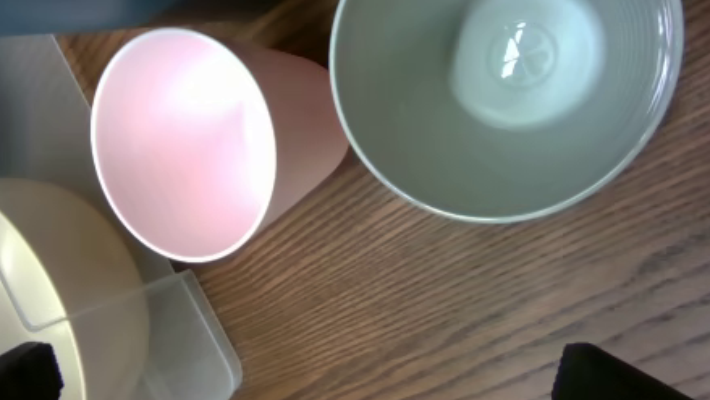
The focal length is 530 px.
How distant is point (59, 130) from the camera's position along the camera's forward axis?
0.29 metres

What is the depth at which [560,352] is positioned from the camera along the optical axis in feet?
0.71

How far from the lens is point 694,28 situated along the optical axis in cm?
17.5

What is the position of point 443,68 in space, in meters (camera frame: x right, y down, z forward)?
(0.033, -0.049, 0.198)

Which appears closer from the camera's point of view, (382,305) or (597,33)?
(597,33)

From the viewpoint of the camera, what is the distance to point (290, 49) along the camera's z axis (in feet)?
0.75

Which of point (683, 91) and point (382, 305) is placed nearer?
point (683, 91)

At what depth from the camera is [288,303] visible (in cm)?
26.3

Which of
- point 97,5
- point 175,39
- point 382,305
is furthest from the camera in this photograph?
point 382,305

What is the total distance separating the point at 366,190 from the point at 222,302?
10.8 cm

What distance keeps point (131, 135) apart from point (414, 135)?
100 mm

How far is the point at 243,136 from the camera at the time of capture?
0.735 feet

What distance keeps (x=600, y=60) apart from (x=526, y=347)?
11.3cm

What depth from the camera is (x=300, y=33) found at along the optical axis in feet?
0.74

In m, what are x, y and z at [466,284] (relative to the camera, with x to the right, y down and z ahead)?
(0.045, 0.035, 0.224)

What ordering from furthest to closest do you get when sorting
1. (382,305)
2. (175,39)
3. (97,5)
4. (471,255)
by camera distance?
(382,305), (471,255), (175,39), (97,5)

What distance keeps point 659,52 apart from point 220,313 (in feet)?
0.77

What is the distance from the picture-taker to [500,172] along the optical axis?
0.540ft

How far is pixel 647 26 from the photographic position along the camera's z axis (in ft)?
0.41

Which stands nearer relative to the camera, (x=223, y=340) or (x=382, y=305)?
(x=382, y=305)

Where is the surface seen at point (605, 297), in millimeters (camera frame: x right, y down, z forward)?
(92, 36, 205)

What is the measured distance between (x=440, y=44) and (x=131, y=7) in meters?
0.11

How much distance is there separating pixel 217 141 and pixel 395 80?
85mm
